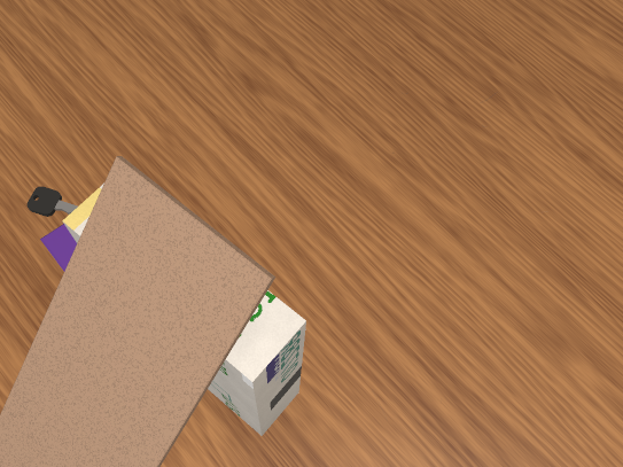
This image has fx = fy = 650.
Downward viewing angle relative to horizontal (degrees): 63°
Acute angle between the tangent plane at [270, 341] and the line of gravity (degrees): 90°
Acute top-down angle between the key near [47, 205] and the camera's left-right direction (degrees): 18°
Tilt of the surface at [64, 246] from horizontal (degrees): 0°
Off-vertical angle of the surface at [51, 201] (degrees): 89°
